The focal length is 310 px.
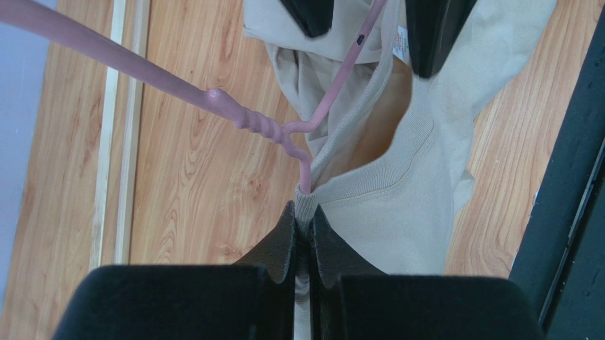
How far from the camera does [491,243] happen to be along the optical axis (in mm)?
283

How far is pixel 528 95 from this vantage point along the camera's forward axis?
27.3cm

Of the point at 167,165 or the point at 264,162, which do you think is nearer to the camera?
the point at 264,162

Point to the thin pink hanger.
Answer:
(255, 123)

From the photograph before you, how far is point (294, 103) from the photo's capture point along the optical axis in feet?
1.065

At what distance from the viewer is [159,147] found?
16.43 inches

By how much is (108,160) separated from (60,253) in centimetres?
22.8

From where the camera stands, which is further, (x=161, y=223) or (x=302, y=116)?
(x=161, y=223)

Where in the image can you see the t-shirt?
(397,205)

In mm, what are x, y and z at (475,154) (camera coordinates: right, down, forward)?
(159, -18, 288)

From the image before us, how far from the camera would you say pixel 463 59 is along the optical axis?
0.215m

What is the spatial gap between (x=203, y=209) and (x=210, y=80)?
0.545 ft

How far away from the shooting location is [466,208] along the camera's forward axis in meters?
0.290

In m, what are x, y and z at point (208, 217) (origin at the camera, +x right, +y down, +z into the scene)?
(-0.126, 0.057, 0.391)

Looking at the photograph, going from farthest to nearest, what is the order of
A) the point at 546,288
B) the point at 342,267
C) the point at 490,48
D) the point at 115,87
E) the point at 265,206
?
the point at 115,87 → the point at 265,206 → the point at 546,288 → the point at 490,48 → the point at 342,267

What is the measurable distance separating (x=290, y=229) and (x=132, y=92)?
1.324ft

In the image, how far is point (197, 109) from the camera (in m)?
0.395

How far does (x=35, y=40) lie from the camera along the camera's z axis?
18.98 inches

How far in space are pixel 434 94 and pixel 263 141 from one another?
0.690 ft
